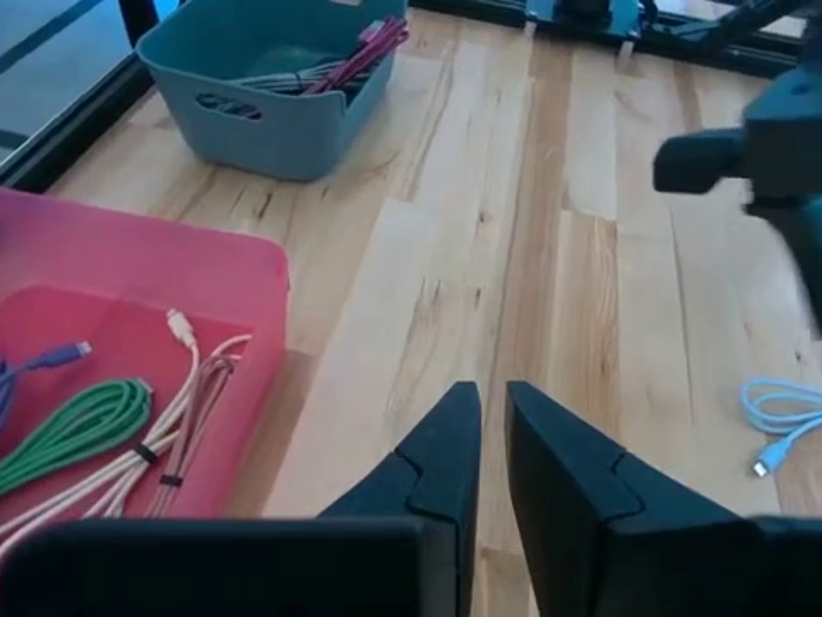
Operator: Determine how far the end effector tips are from the pink tray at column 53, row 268. (in m) Roughly is fine. Tell me briefly.
Robot: 0.32 m from the fingertips.
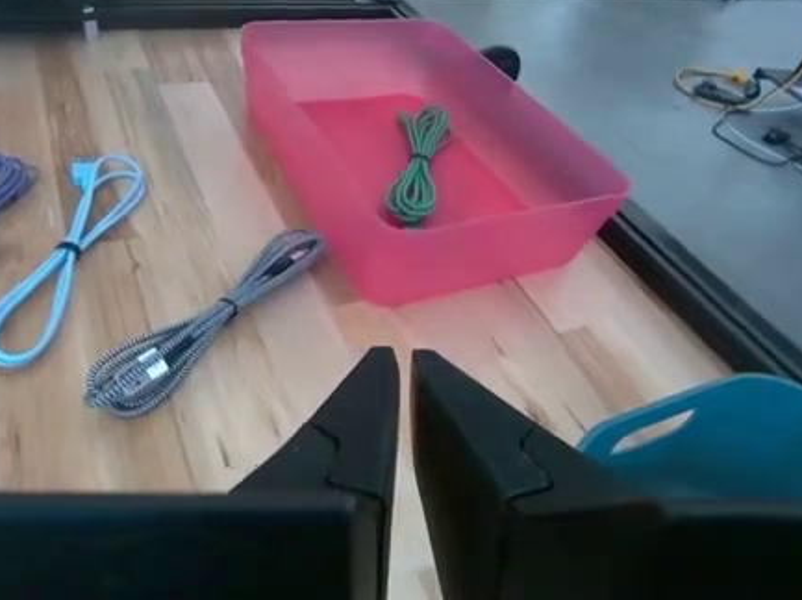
Operator: Determine how far the end effector tips are from the pink tray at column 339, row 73. (in m) Roughly is fine. Tell me briefly.
Robot: 0.45 m from the fingertips.
